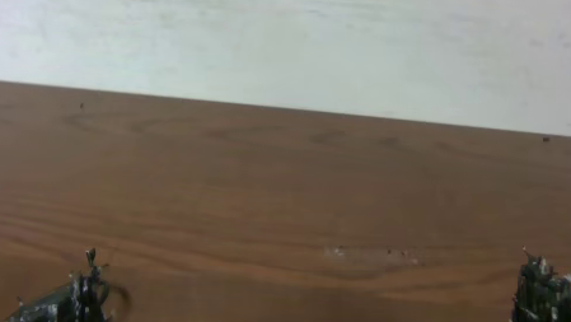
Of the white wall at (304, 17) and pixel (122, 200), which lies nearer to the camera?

Pixel (122, 200) is nearer the lens.

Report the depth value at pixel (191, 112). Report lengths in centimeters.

58.8 centimeters, roughly.

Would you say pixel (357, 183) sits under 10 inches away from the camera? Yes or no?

No.

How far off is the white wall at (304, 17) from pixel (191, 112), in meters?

About 0.204 meters.

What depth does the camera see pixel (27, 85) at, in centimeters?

That's 64.1 centimeters.

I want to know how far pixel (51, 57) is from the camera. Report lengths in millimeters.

615 millimeters from the camera.

